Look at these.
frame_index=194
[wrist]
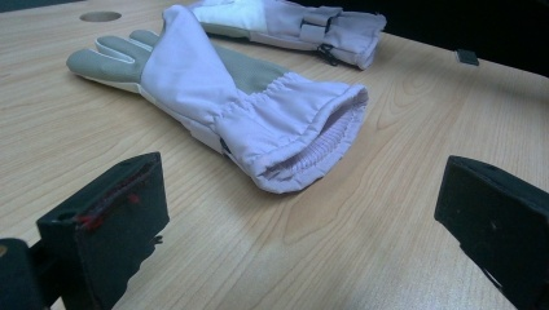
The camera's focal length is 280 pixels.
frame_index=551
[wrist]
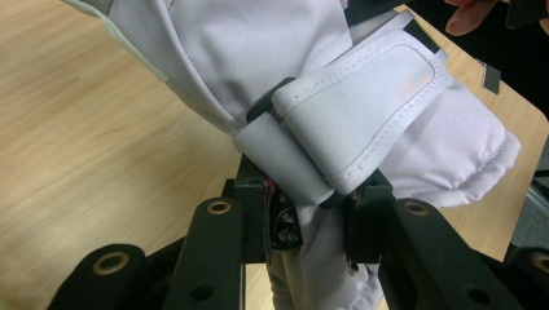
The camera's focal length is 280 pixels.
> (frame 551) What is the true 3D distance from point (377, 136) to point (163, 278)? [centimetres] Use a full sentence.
The estimated distance from point (163, 278) to point (377, 136) is 6.3 cm.
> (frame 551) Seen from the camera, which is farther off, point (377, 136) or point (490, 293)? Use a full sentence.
As for point (377, 136) and point (490, 293), the farther away is point (377, 136).
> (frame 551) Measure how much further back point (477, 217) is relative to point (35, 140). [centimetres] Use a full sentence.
From the viewpoint, point (477, 217) is farther than point (35, 140) by approximately 6.6 cm.
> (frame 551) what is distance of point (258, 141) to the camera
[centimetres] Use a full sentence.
Looking through the camera, point (258, 141) is about 7.8 cm away.
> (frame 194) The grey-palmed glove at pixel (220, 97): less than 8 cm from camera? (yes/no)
No.
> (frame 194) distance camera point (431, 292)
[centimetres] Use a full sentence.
The z-distance from the camera to point (431, 292) is 12.3 cm.
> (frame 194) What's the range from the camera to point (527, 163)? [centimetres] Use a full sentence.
The camera is separated from point (527, 163) by 19.8 cm.
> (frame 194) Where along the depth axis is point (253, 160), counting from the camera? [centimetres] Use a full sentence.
The picture puts point (253, 160) at a depth of 14.0 cm.
